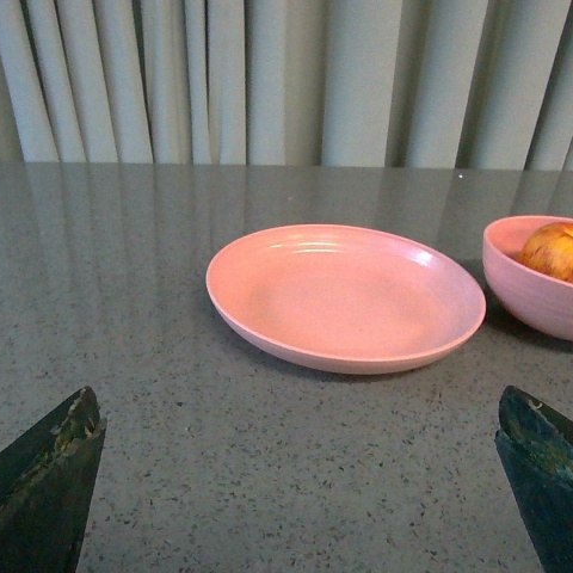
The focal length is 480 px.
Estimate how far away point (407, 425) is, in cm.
25.1
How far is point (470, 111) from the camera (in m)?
0.694
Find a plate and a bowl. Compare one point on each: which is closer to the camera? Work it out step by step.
Plate: pixel (344, 293), depth ≈ 36.7 cm
Bowl: pixel (553, 305), depth ≈ 29.0 cm
Compare the depths: 29.0 < 36.7
Closer: bowl
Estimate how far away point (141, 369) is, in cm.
29.1
